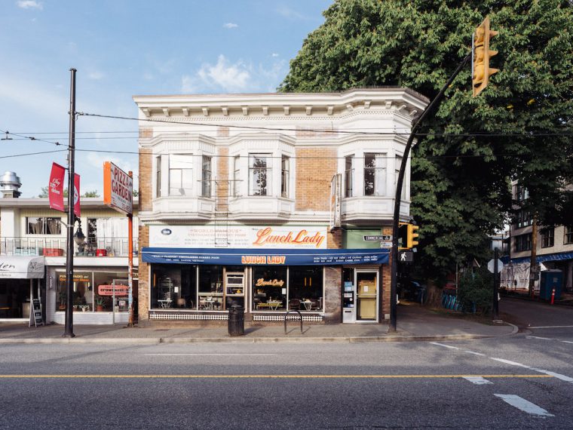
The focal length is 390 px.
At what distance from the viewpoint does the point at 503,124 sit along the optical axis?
1527 centimetres

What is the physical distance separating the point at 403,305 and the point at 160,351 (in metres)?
16.1

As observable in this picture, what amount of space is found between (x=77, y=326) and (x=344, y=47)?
16.4 meters

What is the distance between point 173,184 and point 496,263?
530 inches

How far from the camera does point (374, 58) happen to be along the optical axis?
16.3 metres

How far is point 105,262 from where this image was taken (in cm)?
1694

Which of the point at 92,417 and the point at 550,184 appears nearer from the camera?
the point at 92,417

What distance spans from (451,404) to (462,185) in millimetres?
13852

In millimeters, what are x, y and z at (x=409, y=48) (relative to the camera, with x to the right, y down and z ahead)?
(5218, -7059, 16906)

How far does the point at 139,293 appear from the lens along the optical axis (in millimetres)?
15721

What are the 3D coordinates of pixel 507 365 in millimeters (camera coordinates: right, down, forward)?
(4701, 3200, 8549)

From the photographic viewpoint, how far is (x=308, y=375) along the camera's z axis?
7.56 meters

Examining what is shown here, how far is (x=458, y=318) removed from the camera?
683 inches

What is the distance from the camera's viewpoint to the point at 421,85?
670 inches

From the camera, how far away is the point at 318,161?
15857mm

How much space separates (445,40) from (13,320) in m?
21.8

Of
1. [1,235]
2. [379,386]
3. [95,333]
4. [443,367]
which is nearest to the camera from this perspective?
[379,386]

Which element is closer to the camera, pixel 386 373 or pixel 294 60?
pixel 386 373

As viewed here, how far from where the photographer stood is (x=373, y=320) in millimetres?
15815

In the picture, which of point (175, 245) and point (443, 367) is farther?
point (175, 245)

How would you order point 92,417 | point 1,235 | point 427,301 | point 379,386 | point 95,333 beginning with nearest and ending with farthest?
point 92,417 → point 379,386 → point 95,333 → point 1,235 → point 427,301

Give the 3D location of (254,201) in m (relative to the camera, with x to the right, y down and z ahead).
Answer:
(-1.25, -0.54, 15.22)

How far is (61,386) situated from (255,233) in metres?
9.49
